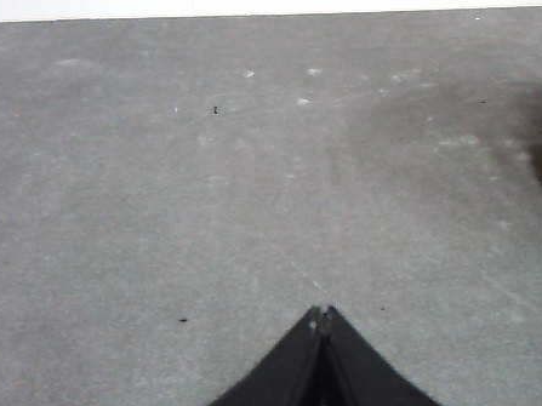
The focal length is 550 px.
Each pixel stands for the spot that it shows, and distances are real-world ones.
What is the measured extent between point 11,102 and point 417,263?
0.39 m

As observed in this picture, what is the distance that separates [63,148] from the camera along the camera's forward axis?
43.8 centimetres

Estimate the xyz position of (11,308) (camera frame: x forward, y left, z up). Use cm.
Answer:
(29.6, 13.2, -5.4)

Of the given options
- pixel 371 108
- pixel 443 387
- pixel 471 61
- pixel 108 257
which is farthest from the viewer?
pixel 471 61

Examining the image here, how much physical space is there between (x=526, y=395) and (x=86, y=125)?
383mm

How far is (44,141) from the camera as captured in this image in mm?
449

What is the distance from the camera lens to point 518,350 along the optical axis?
25.2 cm

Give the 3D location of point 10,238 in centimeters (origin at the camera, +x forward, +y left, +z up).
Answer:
(34.5, 15.4, -2.1)

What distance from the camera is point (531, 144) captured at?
41.3 cm

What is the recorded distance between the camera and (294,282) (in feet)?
0.98

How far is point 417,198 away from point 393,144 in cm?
7.6

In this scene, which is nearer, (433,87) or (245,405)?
(245,405)

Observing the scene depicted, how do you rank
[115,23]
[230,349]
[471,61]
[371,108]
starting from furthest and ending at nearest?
[115,23]
[471,61]
[371,108]
[230,349]

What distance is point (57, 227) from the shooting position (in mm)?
352

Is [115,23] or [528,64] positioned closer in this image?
[528,64]

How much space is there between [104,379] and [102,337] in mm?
26

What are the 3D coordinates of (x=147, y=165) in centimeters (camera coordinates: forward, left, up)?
(41.1, 8.9, 2.7)

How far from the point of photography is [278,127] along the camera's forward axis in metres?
0.46

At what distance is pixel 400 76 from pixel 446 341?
340 mm

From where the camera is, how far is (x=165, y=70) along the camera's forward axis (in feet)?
1.87

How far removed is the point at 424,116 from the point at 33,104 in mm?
342

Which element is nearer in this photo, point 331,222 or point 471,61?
point 331,222

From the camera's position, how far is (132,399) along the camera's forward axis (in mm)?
245
